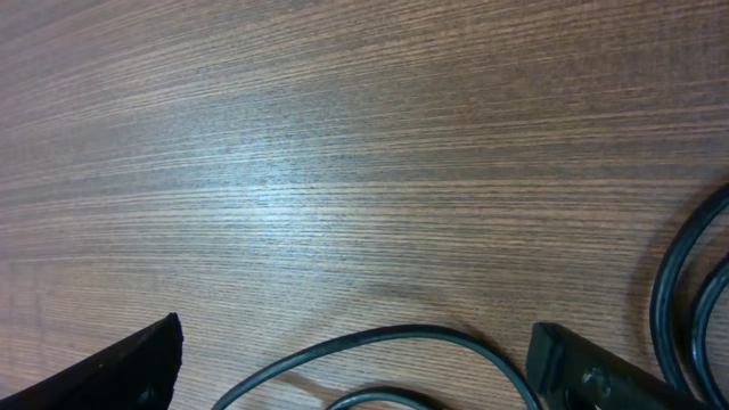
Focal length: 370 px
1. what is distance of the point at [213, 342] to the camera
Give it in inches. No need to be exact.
Estimated at 9 inches.
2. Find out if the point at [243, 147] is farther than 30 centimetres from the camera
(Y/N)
N
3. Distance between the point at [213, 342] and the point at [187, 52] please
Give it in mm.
roughly 177 millimetres
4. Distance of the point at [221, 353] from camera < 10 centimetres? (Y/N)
N
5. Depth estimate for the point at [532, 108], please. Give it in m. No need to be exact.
0.15 metres from the camera.
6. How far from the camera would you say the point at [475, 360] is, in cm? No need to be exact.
Approximately 16 centimetres.
